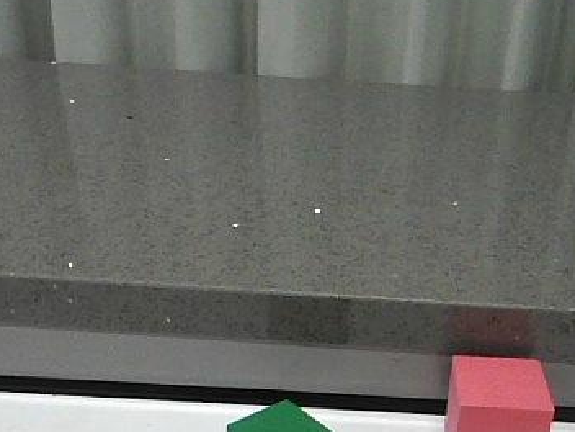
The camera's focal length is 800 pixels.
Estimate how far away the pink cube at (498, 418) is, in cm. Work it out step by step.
Real span ≈ 6.6 cm
Opposite edges: (447, 416), (551, 422)
Span in pixels = √((551 − 447)² + (422 − 416)²) = 104 px
Distance from the camera = focal length × real span / span in pixels = 800 × 6.6 / 104 = 50.8 cm
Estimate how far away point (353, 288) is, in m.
0.553
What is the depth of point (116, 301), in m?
0.552
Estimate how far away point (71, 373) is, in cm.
58.6
